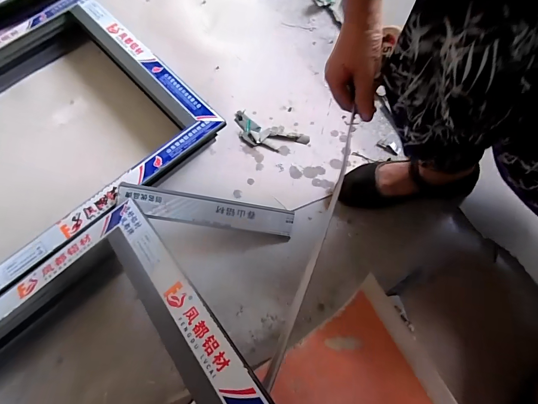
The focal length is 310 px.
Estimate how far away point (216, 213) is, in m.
0.549
